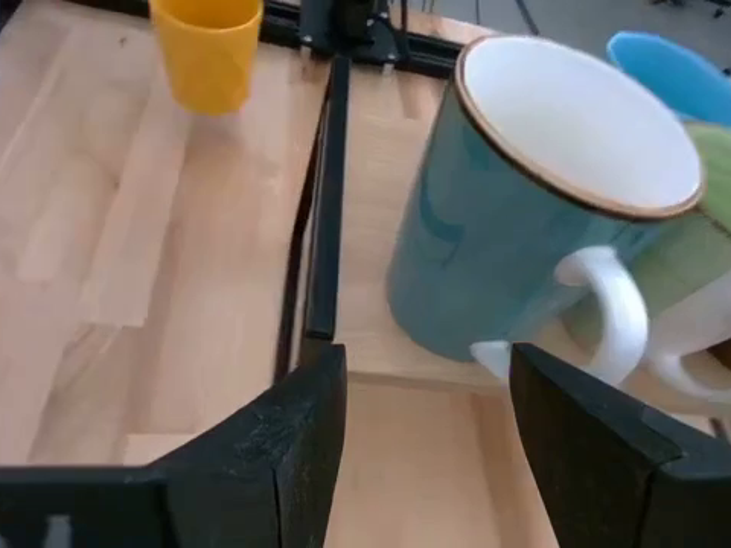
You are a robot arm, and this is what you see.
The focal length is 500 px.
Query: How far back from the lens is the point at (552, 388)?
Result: 83 mm from the camera.
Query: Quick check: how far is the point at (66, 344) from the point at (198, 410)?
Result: Around 103 mm.
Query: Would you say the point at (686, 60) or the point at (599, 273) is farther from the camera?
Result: Looks like the point at (686, 60).
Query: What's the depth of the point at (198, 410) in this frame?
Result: 344 mm.
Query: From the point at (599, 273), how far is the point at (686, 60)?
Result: They're about 224 mm apart.
